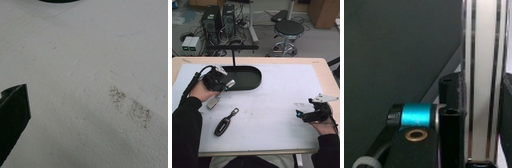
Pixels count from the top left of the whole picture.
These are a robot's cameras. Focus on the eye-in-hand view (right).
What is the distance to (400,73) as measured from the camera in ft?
0.63

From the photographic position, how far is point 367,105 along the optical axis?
19.1 centimetres

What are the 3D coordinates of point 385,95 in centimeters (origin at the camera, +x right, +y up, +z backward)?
(-3.0, -0.9, -19.1)

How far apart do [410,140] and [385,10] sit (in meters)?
0.16

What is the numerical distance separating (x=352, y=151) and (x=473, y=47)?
128mm

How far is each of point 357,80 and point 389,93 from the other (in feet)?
0.09

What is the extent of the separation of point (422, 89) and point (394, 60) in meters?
0.03

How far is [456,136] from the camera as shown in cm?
8.1

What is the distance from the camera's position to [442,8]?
20.1cm

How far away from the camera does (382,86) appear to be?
193 millimetres

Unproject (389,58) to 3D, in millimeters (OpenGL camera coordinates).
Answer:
(-28, 19, -198)

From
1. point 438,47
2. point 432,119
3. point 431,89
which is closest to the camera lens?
point 432,119

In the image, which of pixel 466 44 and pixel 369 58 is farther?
pixel 369 58

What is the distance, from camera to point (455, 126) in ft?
0.27

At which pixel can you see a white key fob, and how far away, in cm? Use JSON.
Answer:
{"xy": [485, 58], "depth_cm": 9.4}

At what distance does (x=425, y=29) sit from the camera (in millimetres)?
199

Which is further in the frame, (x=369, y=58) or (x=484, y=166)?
(x=369, y=58)

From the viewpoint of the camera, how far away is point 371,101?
191mm
